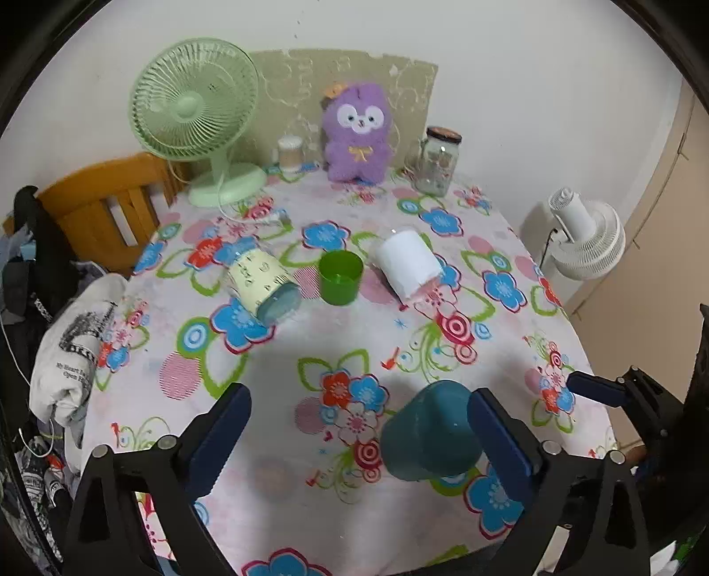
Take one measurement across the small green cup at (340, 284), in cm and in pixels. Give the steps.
Real span ~ 6.7 cm
Edges: (340, 250), (340, 305)
Span in pixels = 305 - 250 = 55 px
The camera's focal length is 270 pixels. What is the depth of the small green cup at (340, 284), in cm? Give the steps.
Distance from the camera = focal length * real span / span in pixels = 270 * 6.7 / 55 = 32.9 cm
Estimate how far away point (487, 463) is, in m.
0.226
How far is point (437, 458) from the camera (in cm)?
13.8
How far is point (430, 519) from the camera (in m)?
0.192
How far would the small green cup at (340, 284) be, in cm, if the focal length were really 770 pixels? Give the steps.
Distance from the camera = focal length * real span / span in pixels = 770 * 6.7 / 55 = 93.8 cm
